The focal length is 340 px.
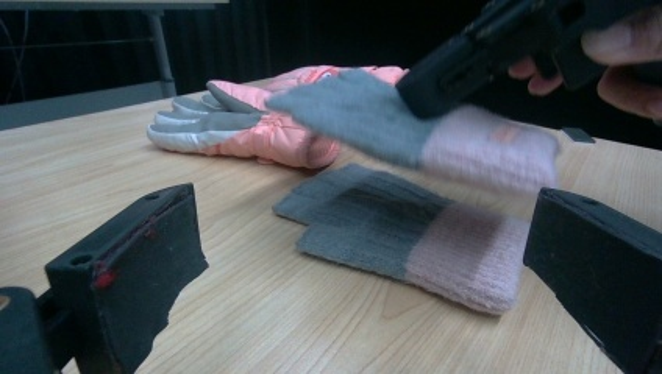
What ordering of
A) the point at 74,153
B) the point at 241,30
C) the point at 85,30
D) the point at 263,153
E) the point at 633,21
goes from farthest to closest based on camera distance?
1. the point at 241,30
2. the point at 85,30
3. the point at 74,153
4. the point at 263,153
5. the point at 633,21

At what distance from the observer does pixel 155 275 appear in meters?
0.07

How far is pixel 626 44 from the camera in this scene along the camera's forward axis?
12.7 centimetres

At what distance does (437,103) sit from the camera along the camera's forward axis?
166 millimetres

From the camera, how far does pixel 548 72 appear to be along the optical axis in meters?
0.16

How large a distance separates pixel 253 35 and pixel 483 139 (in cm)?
221.3

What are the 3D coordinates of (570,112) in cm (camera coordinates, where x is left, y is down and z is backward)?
(-36.9, -11.3, -51.3)

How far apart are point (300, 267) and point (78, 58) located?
1.90 metres

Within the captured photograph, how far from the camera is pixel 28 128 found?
0.39 m

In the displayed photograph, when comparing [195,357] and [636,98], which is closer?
[195,357]

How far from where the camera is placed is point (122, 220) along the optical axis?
70 millimetres

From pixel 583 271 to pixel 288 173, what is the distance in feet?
0.78

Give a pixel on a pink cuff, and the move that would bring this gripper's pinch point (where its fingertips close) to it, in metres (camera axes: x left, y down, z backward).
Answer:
(486, 150), offset (-0.056, -0.022, -0.030)

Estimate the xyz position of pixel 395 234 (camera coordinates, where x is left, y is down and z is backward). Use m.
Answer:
(-0.041, 0.030, -0.211)

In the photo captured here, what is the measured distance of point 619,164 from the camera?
1.044 ft

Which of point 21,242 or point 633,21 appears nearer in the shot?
point 633,21

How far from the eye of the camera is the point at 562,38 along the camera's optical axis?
0.13 meters

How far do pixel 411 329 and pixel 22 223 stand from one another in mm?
257
